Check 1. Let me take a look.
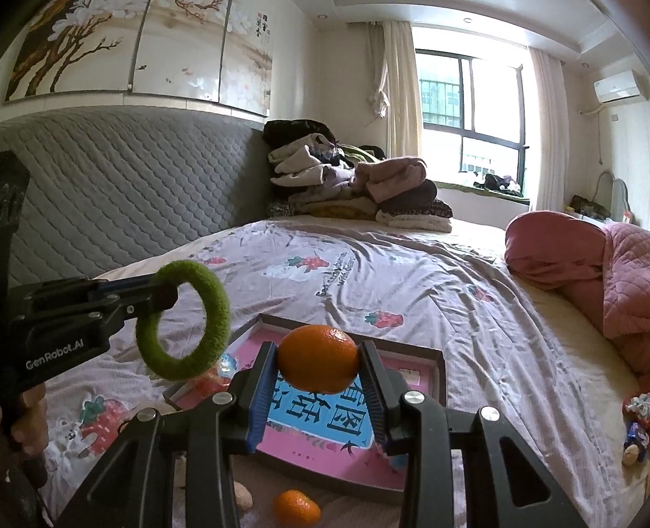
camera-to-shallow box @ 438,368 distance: 32 cm
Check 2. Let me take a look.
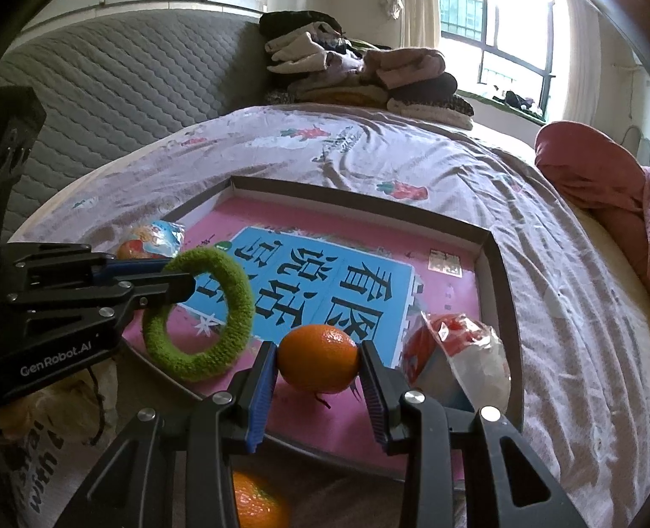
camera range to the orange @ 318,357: 10 cm
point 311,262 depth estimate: 21 cm
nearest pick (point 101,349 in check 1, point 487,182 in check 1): point 101,349 in check 1
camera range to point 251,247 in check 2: 23 cm
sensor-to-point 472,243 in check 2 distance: 23 cm
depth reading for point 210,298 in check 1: 15 cm
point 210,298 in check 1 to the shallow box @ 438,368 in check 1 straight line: 31 cm
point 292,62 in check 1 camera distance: 188 cm
